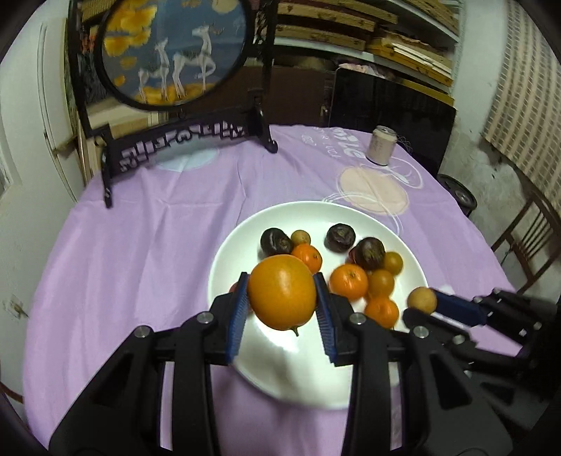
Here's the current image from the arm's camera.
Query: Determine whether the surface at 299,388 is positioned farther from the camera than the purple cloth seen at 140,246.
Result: no
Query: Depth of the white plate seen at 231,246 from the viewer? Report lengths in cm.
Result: 23.9 cm
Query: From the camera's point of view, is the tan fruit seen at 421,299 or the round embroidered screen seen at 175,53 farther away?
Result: the round embroidered screen
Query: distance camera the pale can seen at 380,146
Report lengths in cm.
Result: 45.9 cm
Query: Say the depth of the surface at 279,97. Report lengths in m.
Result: 0.987 m
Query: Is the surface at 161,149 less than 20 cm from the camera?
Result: no
